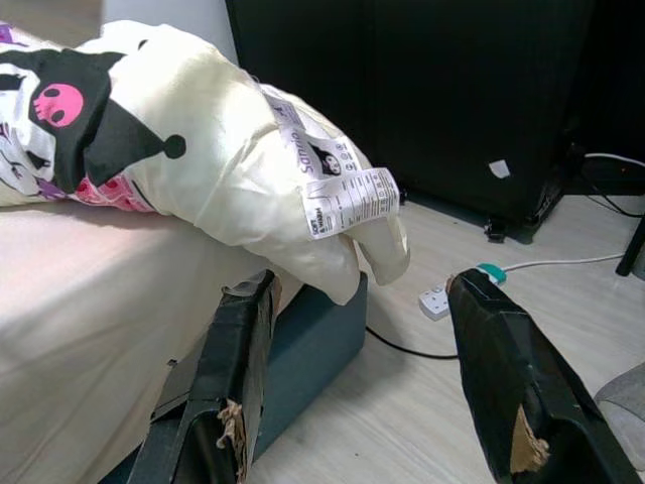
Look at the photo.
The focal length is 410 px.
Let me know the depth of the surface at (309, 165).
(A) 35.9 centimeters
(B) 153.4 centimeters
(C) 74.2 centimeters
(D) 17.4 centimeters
(A) 35.9 centimeters
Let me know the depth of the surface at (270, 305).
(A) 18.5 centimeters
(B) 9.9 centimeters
(B) 9.9 centimeters
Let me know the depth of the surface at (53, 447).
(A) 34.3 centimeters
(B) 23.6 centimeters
(A) 34.3 centimeters
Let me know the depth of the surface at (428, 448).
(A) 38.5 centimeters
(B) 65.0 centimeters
(B) 65.0 centimeters
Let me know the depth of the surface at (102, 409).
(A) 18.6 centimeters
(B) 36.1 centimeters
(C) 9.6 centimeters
(B) 36.1 centimeters
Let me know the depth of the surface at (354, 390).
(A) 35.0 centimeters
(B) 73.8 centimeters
(B) 73.8 centimeters
